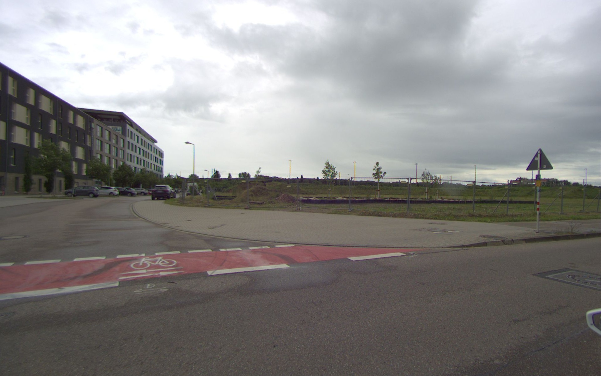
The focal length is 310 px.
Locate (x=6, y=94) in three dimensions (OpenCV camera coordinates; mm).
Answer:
(-39080, -12172, 40630)

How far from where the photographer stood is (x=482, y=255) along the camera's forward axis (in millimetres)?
6846

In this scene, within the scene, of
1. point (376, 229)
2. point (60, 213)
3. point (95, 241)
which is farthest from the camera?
point (60, 213)

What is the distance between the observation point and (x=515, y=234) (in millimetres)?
9421

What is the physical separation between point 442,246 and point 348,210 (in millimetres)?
9758

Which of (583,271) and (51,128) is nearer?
(583,271)

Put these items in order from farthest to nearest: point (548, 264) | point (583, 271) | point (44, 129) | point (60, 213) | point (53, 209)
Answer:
1. point (44, 129)
2. point (53, 209)
3. point (60, 213)
4. point (548, 264)
5. point (583, 271)

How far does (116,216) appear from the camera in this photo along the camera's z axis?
14.9 metres

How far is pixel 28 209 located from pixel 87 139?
2363 inches

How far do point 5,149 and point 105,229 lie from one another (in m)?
45.0

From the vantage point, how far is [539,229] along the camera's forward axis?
10.5 metres

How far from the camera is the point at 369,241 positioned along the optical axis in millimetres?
8167

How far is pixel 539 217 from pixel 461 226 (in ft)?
25.9

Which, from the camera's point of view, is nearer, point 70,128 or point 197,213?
point 197,213

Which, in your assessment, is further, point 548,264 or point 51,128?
point 51,128

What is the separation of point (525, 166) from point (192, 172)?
129 ft

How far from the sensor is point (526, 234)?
9.59 m

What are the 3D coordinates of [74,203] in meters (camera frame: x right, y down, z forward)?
(-15.95, 0.87, 21.58)

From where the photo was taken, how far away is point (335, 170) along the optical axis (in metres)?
50.3

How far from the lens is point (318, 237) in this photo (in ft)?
28.3

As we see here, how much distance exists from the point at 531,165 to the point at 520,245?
14.4ft

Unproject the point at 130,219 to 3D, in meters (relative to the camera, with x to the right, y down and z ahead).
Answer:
(-7.74, 1.24, 13.82)

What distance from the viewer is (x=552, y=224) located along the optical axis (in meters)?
12.4
